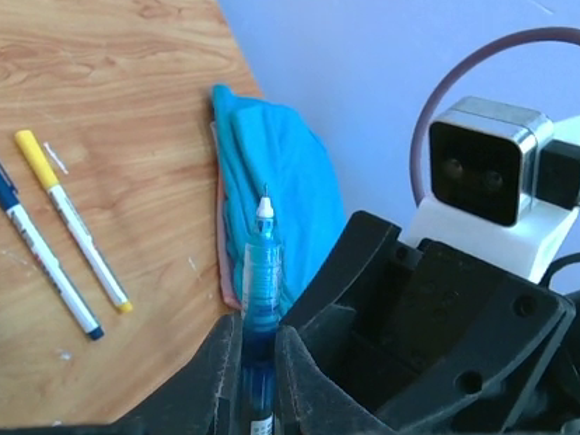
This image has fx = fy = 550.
Question: How far do you reckon the spot at x=199, y=159 is from the spot at x=460, y=293?
(A) 776 mm
(B) 379 mm
(C) 185 mm
Answer: B

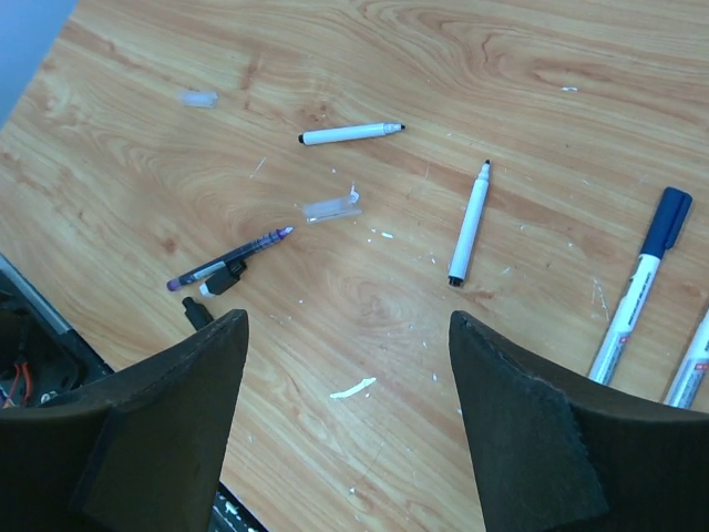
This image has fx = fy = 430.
Question: How far do you reckon the spot at x=388, y=437 is from the spot at x=374, y=83?
(A) 165 mm
(B) 258 mm
Answer: B

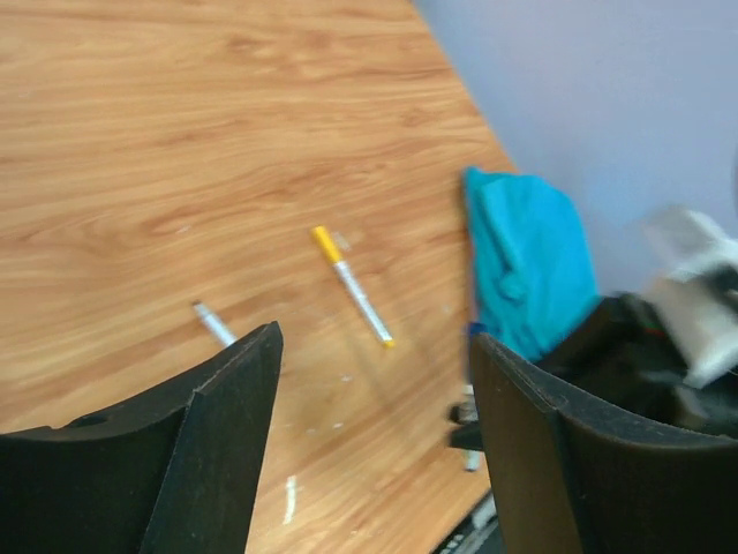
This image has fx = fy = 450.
Question: How far do you reckon the spot at x=418, y=453 is from the spot at x=61, y=127?
(A) 274 mm
(B) 652 mm
(C) 423 mm
(D) 1008 mm
Answer: C

